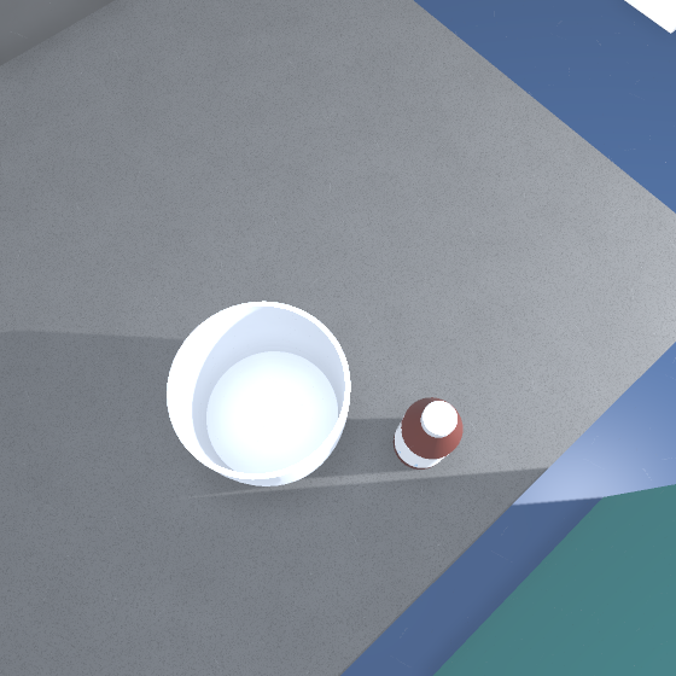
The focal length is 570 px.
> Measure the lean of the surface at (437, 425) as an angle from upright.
89 degrees
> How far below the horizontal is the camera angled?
70 degrees
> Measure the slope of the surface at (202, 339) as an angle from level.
89 degrees
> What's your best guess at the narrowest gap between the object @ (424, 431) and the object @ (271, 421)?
52 mm
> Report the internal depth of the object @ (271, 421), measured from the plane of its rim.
117 mm
